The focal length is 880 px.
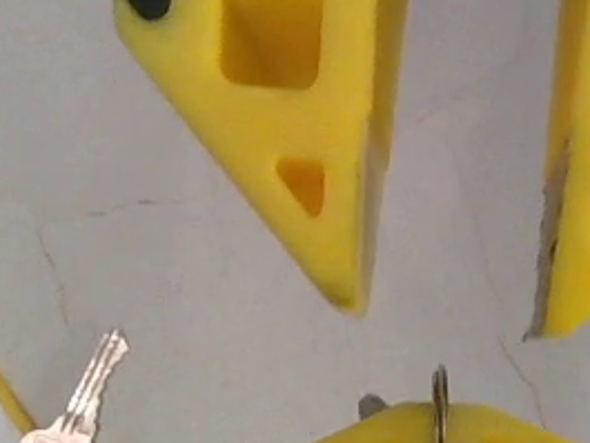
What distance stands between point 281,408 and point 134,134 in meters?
0.107

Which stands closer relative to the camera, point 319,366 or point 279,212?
point 279,212

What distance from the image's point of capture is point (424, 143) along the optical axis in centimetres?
28.5

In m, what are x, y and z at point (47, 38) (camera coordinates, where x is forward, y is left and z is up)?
(0.329, 0.089, 0.067)

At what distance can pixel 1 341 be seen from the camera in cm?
28.9

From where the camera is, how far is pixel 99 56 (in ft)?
1.057

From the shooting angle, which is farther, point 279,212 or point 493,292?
point 493,292

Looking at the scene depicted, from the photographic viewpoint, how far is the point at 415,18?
11.93 inches

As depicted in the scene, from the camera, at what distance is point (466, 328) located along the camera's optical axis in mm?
261

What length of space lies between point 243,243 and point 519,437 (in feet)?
0.679

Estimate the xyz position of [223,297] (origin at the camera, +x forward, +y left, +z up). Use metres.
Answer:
(0.280, 0.021, -0.023)

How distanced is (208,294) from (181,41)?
0.196 meters

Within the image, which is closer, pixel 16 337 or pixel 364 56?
pixel 364 56

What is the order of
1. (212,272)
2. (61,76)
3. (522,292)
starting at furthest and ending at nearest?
(61,76)
(212,272)
(522,292)

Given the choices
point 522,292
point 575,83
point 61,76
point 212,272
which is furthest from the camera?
point 61,76

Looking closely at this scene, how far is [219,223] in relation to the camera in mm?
289

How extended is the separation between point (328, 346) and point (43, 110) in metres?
0.133

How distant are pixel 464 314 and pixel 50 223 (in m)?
0.138

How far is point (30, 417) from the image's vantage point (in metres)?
0.278

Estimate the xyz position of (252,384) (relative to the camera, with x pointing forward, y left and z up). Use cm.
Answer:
(26.8, 1.1, -4.7)

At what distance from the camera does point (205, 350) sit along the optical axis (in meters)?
0.275

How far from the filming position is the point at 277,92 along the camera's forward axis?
0.089 m
